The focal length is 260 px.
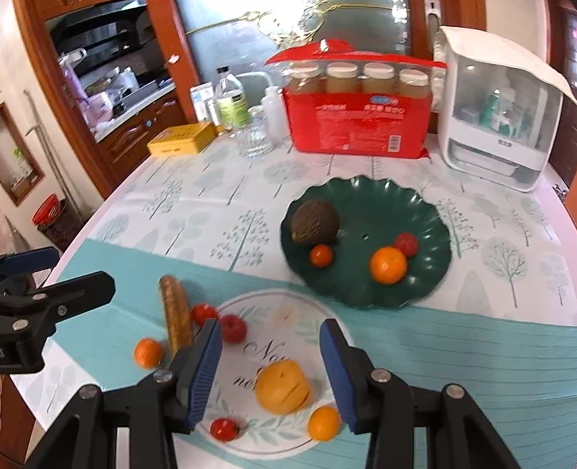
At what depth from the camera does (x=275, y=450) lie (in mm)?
194

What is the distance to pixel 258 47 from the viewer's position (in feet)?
1.891

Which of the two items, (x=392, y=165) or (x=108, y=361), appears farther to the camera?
(x=392, y=165)

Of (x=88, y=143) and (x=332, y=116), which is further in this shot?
(x=88, y=143)

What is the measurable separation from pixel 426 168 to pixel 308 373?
1.452ft

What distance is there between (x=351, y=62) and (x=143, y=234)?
0.498 metres

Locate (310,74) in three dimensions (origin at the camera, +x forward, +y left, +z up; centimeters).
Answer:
(40.5, -4.3, 28.6)

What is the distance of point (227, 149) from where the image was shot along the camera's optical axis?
622mm

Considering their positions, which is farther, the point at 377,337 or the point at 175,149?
the point at 175,149

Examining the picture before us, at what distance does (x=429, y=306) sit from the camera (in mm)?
282

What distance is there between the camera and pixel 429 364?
0.233 metres

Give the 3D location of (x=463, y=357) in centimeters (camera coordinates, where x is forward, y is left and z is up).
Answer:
(22.8, -20.6, -13.5)

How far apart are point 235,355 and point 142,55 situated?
2.555 m

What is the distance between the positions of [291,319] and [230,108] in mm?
545

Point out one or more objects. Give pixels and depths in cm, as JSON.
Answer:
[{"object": "small orange", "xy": [324, 423], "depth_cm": 18.9}, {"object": "tomato", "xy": [224, 428], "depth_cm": 19.7}, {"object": "green plate", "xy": [419, 223], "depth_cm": 35.5}, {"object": "red pack", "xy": [355, 126], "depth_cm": 46.7}, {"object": "big orange", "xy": [283, 385], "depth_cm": 19.9}, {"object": "dark brown fruit", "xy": [314, 228], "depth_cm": 32.6}]

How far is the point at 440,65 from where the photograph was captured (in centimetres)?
34.2

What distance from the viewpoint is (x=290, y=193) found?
1.502ft

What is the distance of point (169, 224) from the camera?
1.473 feet
